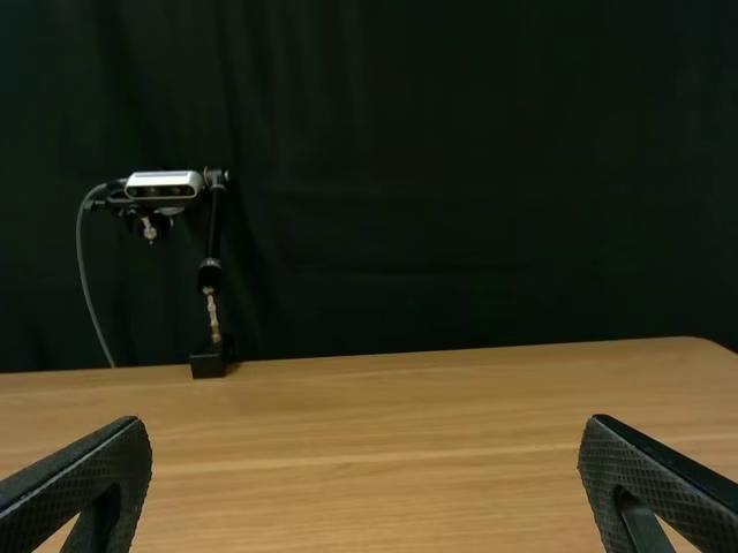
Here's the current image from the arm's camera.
So is point (68,289) further from the camera than 52 centimeters, would you say? Reply YES or NO.
YES
Quick sanity check: point (471,96) more than 100 centimeters out from the camera? Reply YES or NO.
NO
Depth estimate for point (241,101), please. A rough figure will do.
Roughly 68 centimeters from the viewpoint.
Which is more close to camera, point (78,356) or point (62,40)?
Point (62,40) sits closer.
does point (629,252) sit further than 90 centimeters away from the lens
Reply YES or NO.
NO
How long would a straight line from point (62,40) to point (78,356) be? A rough figure will do.
Close to 51 centimeters.
Tell me the distance between the camera and point (261,194). A rough figure will do.
Point (261,194) sits about 72 centimeters away.
